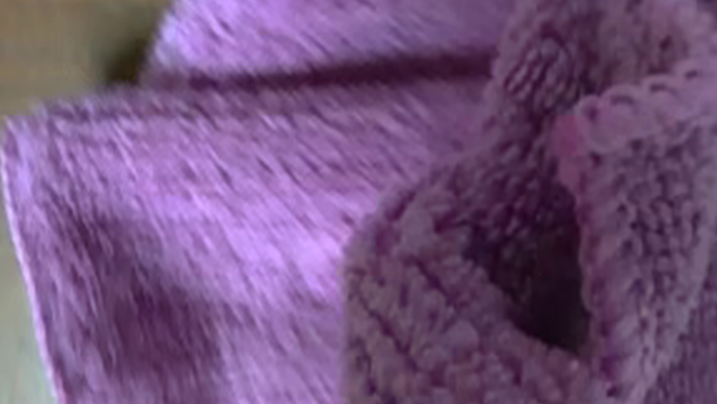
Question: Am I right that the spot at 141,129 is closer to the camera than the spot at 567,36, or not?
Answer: No.

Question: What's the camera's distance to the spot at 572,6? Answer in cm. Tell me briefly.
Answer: It's about 11.5 centimeters away.

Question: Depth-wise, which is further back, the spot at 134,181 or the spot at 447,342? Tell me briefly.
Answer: The farther one is the spot at 134,181.

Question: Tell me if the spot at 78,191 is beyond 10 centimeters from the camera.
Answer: Yes.

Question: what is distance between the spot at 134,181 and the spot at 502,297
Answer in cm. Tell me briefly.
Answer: Somewhere around 6.7 centimeters.

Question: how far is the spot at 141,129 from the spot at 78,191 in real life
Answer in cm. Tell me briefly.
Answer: Somewhere around 1.5 centimeters.

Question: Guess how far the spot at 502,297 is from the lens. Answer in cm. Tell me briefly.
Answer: I'd say 10.1 centimeters.

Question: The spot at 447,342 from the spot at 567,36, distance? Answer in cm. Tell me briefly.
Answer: Roughly 5.0 centimeters in a straight line.

